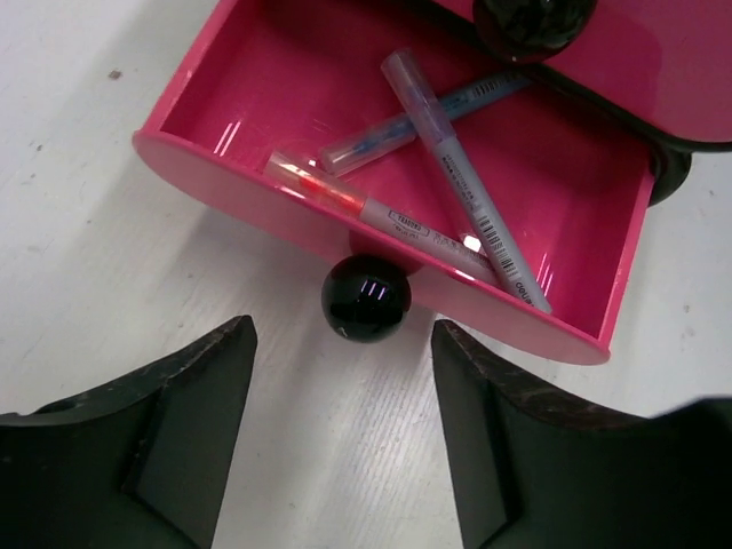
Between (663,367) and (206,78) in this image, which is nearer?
(206,78)

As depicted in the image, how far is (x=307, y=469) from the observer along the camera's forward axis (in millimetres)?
213

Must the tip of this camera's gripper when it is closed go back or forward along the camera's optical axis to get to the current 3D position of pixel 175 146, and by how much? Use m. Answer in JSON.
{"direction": "back", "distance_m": 0.022}

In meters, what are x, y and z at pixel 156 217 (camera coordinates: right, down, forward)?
(-0.101, -0.031, 0.225)

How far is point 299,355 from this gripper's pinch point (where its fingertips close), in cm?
8.3

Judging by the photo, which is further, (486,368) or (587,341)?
(587,341)

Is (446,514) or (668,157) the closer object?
(668,157)

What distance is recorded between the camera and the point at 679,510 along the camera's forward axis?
0.130 feet

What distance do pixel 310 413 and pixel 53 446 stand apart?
17.2 cm

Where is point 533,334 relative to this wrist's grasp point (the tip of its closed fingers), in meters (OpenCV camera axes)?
(0.069, 0.003, 0.012)

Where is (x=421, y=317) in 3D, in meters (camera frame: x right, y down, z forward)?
(0.035, 0.021, 0.247)

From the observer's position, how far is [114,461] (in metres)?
0.068

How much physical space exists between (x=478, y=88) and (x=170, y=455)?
174 millimetres

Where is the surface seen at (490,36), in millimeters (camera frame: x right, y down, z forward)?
(34, -63, 115)

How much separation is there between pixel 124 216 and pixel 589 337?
21.3cm

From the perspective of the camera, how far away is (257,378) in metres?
0.218

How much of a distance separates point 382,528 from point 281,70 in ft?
0.688

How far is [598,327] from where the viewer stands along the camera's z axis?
15.8cm

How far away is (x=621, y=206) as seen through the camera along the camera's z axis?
176mm

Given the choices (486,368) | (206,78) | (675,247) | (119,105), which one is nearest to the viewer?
(486,368)

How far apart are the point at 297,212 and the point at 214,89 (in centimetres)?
5.5

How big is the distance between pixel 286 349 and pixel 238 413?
0.090 metres

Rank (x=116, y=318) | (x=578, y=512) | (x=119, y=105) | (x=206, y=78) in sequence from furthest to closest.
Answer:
(x=119, y=105), (x=116, y=318), (x=206, y=78), (x=578, y=512)

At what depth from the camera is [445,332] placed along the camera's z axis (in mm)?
129

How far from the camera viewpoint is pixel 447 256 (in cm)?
17.0

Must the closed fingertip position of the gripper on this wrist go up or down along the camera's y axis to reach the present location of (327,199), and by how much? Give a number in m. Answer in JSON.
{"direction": "up", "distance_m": 0.046}

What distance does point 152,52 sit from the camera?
0.810ft
